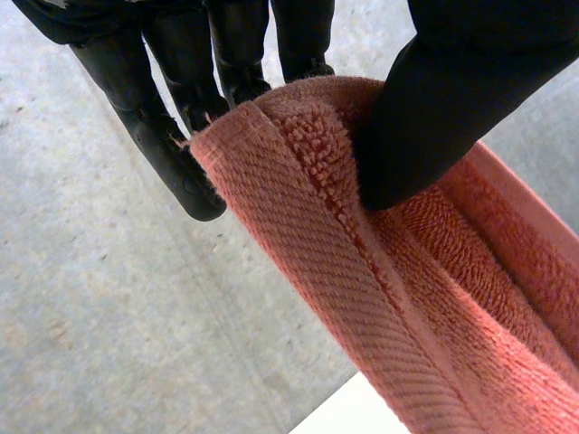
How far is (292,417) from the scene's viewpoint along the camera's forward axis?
0.74 m

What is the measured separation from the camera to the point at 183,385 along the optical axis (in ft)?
2.18

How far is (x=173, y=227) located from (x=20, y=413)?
0.37m

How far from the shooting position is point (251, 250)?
733 mm

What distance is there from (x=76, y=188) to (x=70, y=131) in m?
0.10

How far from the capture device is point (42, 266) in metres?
0.59

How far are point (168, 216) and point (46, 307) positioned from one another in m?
0.25

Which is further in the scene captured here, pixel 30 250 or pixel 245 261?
pixel 245 261

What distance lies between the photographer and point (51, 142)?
607mm

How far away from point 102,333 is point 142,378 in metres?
0.11

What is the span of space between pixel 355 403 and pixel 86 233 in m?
0.63

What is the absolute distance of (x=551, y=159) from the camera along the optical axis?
103.8 centimetres

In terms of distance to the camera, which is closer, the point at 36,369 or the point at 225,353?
the point at 36,369

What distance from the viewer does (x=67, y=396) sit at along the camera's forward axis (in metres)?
0.58

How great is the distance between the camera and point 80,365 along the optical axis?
594 mm

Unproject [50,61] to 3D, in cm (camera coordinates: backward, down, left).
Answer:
(-60.8, -27.4, 41.5)

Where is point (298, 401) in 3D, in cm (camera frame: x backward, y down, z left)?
(-75.5, 38.9, -1.7)

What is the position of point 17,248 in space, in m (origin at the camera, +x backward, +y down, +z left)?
(-0.581, 0.047, 0.450)

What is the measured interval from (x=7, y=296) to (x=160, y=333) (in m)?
0.25

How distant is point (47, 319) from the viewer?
1.918 ft
